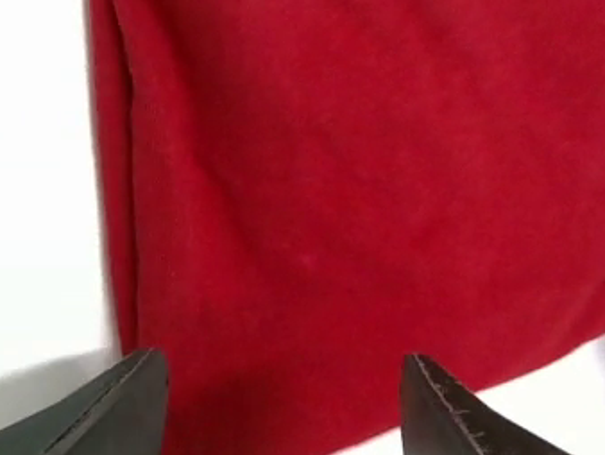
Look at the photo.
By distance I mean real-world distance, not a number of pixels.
Length of the straight line joining the spot at pixel x=559, y=83 and the spot at pixel x=441, y=343? Use a full sentence.
=> The spot at pixel x=559, y=83 and the spot at pixel x=441, y=343 sit about 10.6 cm from each other.
What's the camera depth reading for the spot at pixel x=559, y=83? Use a full sentence.
=> The spot at pixel x=559, y=83 sits 26.3 cm from the camera.
Is the spot at pixel x=13, y=58 at a shallower depth than the spot at pixel x=274, y=257?
=> yep
Next, the distance between the spot at pixel x=13, y=58 and the spot at pixel x=310, y=394. Use a full sentence.
=> Measured in 3D, the distance from the spot at pixel x=13, y=58 to the spot at pixel x=310, y=394 is 12.3 cm.
At what distance from the camera does the spot at pixel x=441, y=343 appear? Use a full sentence.
=> Along the camera's viewing axis, the spot at pixel x=441, y=343 is 24.4 cm out.
